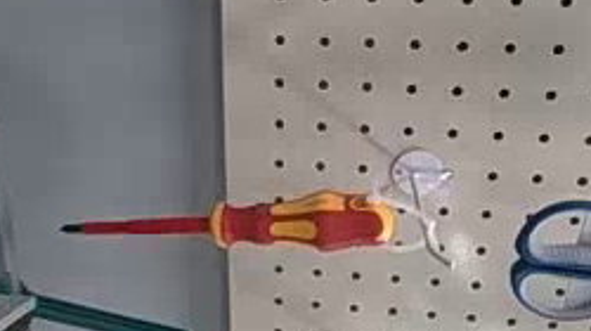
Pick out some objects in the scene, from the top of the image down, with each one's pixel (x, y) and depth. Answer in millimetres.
metal pegboard hook: [419, 173]; 346 mm
red yellow screwdriver: [322, 221]; 271 mm

